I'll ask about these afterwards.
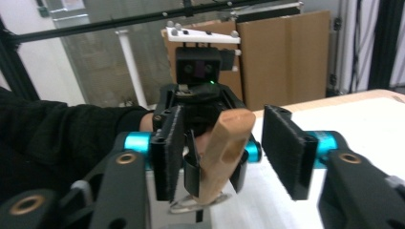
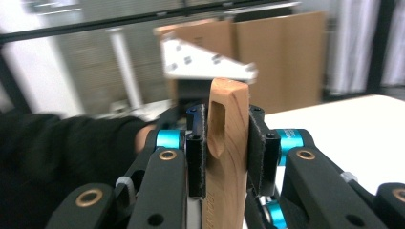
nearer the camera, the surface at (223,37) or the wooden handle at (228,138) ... wooden handle at (228,138)
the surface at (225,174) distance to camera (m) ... 0.09
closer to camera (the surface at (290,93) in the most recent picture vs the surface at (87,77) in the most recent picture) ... surface at (290,93) in the most recent picture
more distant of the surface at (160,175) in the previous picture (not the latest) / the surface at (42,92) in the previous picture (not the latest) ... surface at (42,92) in the previous picture (not the latest)
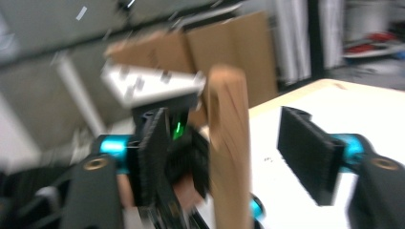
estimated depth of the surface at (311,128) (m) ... 0.08
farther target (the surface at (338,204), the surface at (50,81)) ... surface at (50,81)
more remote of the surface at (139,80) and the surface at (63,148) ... surface at (63,148)
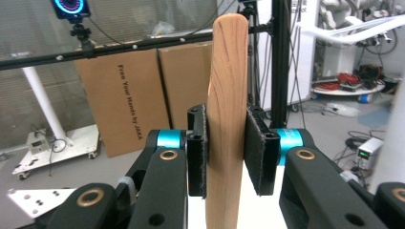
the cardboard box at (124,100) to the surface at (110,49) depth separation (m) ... 0.78
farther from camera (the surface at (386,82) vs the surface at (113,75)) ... surface at (386,82)
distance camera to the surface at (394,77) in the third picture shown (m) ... 2.00
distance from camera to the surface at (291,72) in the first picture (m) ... 1.82
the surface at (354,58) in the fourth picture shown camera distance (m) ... 2.60
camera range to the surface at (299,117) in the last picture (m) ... 2.28
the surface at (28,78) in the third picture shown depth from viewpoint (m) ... 2.00
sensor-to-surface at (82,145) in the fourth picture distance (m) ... 2.04
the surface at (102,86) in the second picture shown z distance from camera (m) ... 2.35
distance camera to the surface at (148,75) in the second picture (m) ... 2.46
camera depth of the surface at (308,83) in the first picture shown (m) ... 1.87
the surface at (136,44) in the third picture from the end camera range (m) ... 2.31
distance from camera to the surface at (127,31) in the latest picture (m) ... 2.22
